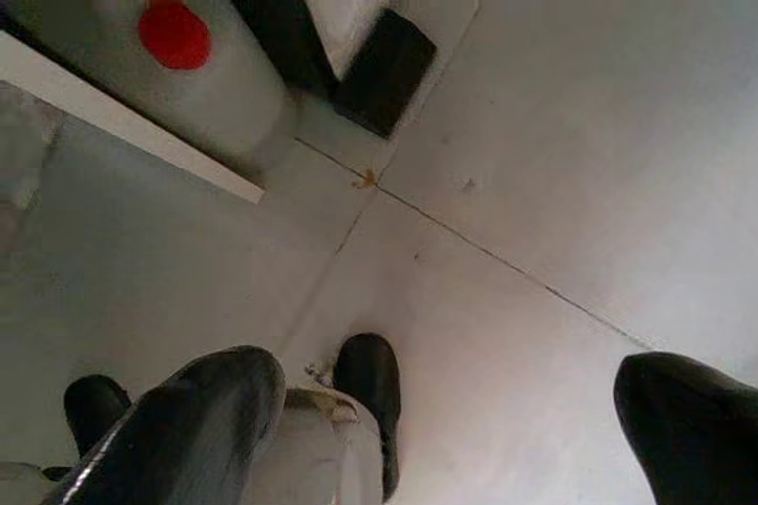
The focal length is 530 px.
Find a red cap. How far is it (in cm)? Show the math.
Position in the image: (176, 33)
Edges: (139, 35), (210, 35)
Span in pixels = 210 - 139 = 71 px
Physical span: about 4.8 cm
Distance from the camera = focal length * physical span / span in pixels = 530 * 4.8 / 71 = 35.8 cm
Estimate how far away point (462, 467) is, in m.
0.630
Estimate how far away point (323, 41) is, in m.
0.492
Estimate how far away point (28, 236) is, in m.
0.627
